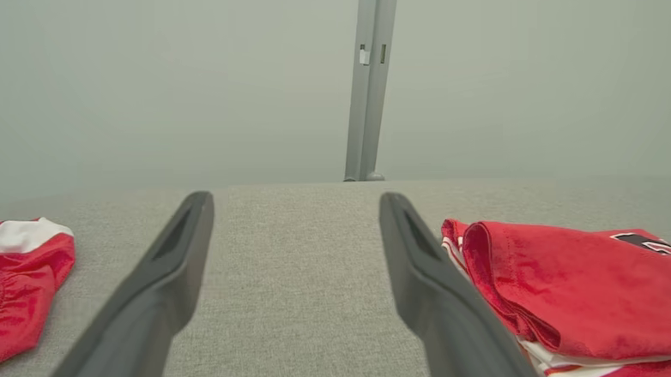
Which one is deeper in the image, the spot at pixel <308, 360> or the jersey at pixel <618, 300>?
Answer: The jersey at pixel <618, 300> is further.
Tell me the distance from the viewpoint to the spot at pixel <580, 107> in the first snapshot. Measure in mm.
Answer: Approximately 928 mm.
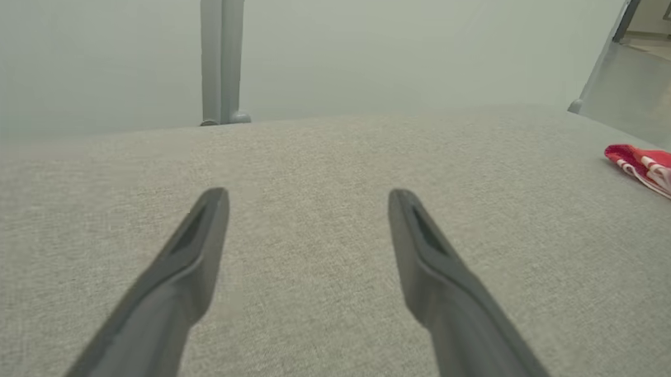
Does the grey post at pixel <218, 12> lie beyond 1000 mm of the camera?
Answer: No.
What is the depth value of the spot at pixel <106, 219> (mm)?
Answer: The depth is 231 mm.
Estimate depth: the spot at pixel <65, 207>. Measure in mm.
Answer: About 234 mm from the camera.
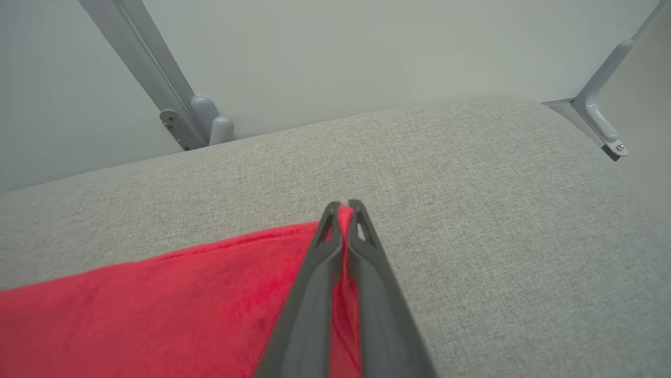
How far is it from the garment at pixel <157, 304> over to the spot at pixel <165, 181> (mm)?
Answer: That's roughly 120 mm.
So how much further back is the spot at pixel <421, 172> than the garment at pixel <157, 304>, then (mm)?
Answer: I'd say 70 mm.
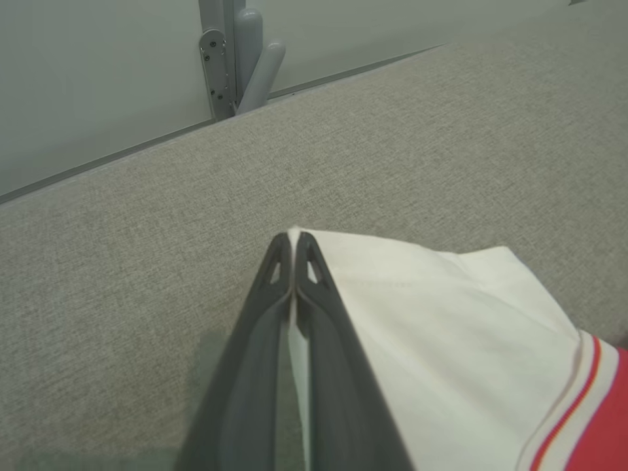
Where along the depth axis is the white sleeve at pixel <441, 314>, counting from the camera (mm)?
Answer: I'd say 151 mm.
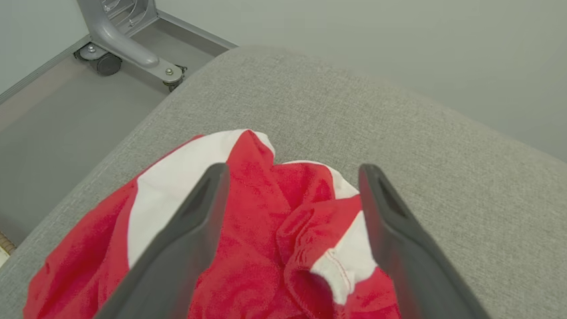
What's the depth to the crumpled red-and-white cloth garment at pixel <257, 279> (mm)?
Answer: Somewhere near 156 mm.
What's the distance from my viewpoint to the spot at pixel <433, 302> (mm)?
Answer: It's roughly 64 mm from the lens.
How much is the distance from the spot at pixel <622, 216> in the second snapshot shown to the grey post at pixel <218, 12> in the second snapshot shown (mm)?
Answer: That's roughly 567 mm.
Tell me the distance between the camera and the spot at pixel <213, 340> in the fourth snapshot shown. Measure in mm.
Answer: The camera is 135 mm from the spot at pixel <213, 340> in the fourth snapshot shown.
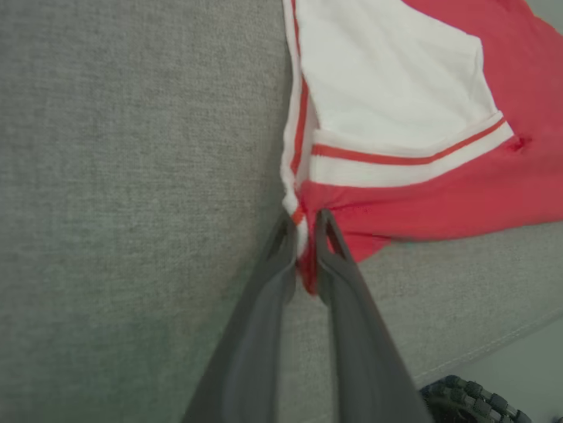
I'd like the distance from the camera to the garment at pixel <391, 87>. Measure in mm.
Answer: I'd estimate 145 mm.
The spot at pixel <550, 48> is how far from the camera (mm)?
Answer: Looks like 275 mm.
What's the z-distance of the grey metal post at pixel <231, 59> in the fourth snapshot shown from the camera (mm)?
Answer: Close to 432 mm.
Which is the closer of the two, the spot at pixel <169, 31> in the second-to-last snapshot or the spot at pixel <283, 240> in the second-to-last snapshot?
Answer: That would be the spot at pixel <283, 240> in the second-to-last snapshot.
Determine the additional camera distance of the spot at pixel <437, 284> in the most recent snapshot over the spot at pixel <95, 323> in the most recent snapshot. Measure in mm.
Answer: The spot at pixel <437, 284> in the most recent snapshot sits 59 mm further back.
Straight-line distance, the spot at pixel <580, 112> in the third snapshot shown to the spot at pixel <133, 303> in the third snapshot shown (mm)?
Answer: It comes to 994 mm.
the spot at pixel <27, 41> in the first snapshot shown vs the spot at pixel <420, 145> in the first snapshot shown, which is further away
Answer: The spot at pixel <420, 145> in the first snapshot shown, it's more distant.
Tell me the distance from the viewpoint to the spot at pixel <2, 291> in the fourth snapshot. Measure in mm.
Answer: It's about 131 mm away.
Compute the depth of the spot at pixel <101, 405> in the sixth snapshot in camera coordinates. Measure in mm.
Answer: I'd estimate 88 mm.
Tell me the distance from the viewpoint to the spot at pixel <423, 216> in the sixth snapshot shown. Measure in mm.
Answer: Roughly 146 mm from the viewpoint.
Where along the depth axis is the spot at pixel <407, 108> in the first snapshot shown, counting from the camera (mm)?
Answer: It's roughly 855 mm from the lens.
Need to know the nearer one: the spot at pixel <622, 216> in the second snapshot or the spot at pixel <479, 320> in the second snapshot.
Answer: It's the spot at pixel <479, 320> in the second snapshot.
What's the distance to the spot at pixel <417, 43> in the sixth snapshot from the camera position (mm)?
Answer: 158 mm, roughly.
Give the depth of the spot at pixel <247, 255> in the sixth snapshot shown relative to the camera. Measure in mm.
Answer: 110 mm from the camera.
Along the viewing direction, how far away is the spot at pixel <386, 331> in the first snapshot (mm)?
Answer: It's about 304 mm away.
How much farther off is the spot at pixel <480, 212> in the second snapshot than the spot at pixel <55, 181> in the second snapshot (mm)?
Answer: Around 52 mm deeper.
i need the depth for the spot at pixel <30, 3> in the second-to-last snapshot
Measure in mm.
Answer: Around 536 mm.
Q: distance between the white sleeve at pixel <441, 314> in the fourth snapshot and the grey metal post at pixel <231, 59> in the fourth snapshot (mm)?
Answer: I'd say 435 mm.
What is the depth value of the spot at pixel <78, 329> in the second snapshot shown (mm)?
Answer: 169 mm.
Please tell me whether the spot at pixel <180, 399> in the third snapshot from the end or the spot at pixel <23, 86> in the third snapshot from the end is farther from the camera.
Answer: The farther one is the spot at pixel <23, 86> in the third snapshot from the end.
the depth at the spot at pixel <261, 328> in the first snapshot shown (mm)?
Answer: That's 296 mm.
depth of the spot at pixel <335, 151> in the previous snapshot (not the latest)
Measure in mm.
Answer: Around 259 mm.
